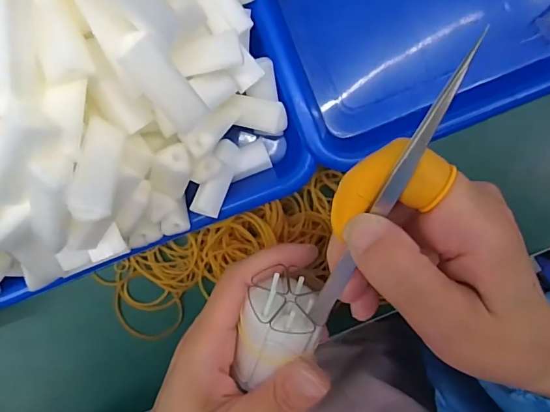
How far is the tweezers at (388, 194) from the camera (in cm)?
16.3
